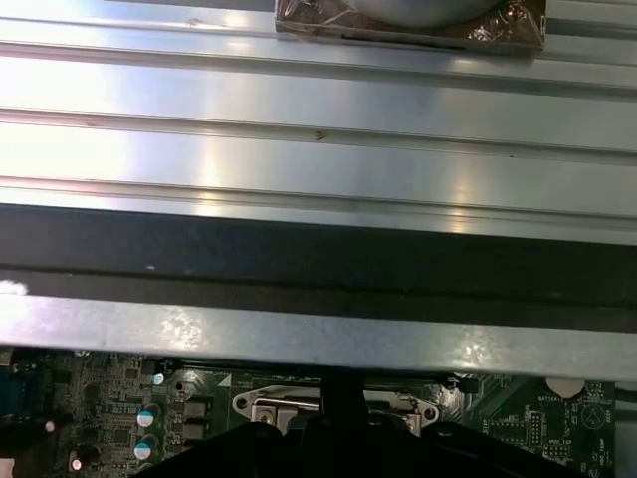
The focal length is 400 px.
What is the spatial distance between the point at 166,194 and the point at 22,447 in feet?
0.45

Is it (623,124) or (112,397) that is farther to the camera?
(623,124)

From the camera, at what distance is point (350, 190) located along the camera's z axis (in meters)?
0.23

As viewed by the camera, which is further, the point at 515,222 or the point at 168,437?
the point at 515,222

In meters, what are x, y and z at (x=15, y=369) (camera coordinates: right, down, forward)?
(-0.146, 0.061, 0.190)

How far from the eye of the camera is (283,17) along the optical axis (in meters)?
0.23

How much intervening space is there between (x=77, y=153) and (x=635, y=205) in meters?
0.33

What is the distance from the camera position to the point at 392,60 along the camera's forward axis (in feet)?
0.77

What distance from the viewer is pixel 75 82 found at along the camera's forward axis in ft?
0.75

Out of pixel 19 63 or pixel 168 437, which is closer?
pixel 168 437

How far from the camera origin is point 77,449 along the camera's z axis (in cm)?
19.1

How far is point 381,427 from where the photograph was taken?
11.2 cm

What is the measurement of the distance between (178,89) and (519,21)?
0.676 feet

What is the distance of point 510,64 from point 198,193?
0.20 metres

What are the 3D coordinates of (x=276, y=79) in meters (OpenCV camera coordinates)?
(-0.024, -0.098, 0.234)

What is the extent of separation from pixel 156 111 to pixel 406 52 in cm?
15.3

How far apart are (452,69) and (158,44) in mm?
176

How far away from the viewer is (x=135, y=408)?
19.4 cm

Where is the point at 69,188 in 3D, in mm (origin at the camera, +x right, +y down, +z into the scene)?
(-143, -32, 226)

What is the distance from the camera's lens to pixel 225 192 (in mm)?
231

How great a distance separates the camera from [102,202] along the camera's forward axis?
22.5 cm
